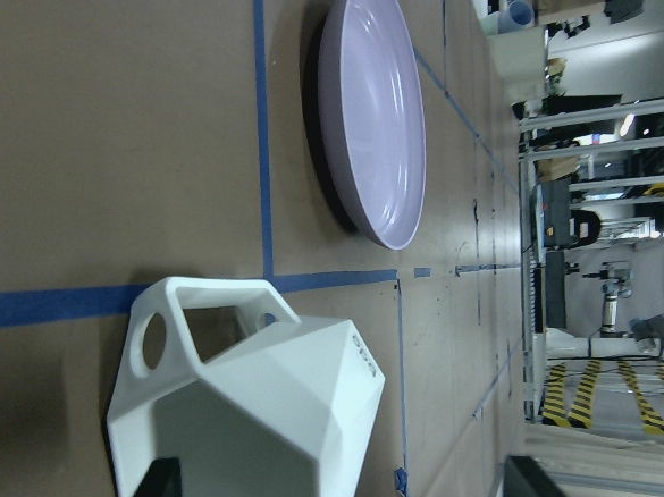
how far ahead of the gripper tips is the plate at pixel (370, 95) along its axis
27.9 cm

distance left right from fingers to the plate?
right: 4.1 cm

Is moving up or moving down in the wrist cam view what aims the gripper at the plate?
up

